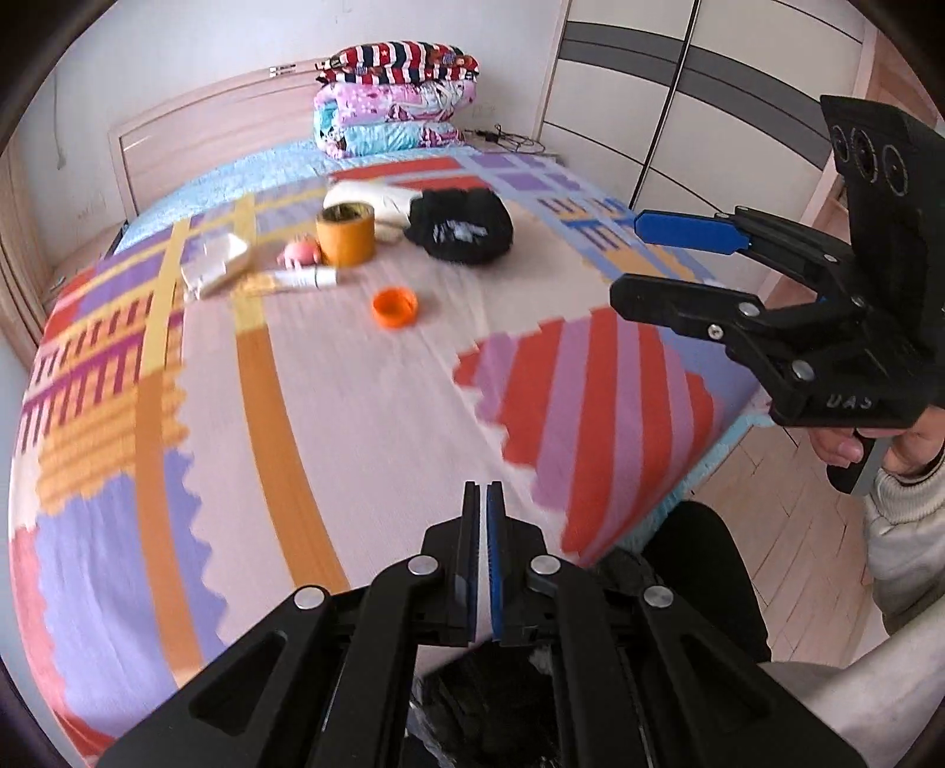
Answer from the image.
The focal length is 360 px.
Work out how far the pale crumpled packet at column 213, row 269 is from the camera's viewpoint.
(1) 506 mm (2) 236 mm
2

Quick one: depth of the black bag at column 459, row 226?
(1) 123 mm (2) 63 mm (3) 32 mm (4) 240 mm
4

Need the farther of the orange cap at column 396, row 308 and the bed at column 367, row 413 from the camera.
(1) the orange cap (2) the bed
1

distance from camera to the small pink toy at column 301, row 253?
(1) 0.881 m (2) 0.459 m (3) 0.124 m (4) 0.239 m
4

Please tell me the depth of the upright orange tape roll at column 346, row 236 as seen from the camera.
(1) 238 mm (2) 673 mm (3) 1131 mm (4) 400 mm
1

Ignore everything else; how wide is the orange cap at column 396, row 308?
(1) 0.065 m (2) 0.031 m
2

